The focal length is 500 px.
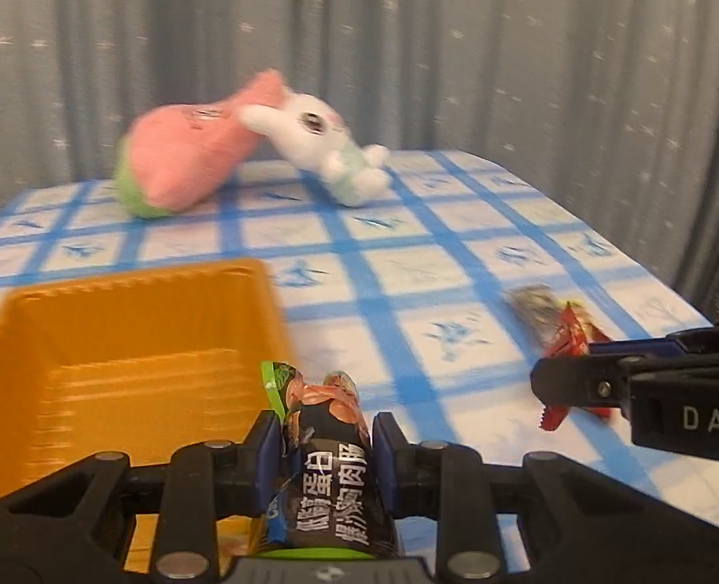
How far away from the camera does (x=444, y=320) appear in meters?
0.434

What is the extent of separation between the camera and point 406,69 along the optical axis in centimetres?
80.8

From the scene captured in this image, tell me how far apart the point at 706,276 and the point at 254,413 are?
1.493 metres

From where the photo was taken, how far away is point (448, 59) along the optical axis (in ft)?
2.791

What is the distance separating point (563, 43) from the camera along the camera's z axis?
2.742ft

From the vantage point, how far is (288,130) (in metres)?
0.549

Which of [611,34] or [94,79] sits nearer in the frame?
[94,79]

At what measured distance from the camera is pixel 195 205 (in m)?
0.622

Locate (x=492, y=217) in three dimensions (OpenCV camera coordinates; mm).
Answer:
(171, -95, 621)

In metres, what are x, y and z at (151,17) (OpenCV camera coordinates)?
(-0.336, -0.460, 0.683)

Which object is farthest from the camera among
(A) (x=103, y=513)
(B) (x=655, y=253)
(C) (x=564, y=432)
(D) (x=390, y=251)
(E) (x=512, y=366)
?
(B) (x=655, y=253)

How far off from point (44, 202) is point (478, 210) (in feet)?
2.092

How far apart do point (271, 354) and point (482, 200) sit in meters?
0.471

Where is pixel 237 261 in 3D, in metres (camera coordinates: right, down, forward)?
(-0.094, -0.024, 0.378)

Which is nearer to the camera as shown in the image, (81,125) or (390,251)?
(390,251)

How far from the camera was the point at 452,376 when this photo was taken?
0.372 meters

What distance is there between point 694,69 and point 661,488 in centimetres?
111.3

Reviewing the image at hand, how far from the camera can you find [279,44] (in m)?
0.700

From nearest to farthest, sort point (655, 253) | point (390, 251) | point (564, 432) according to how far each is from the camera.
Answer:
1. point (564, 432)
2. point (390, 251)
3. point (655, 253)

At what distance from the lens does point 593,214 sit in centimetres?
117.4

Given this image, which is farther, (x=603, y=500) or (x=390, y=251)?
(x=390, y=251)

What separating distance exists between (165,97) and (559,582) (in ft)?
2.935

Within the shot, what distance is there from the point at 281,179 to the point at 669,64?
96.3 centimetres
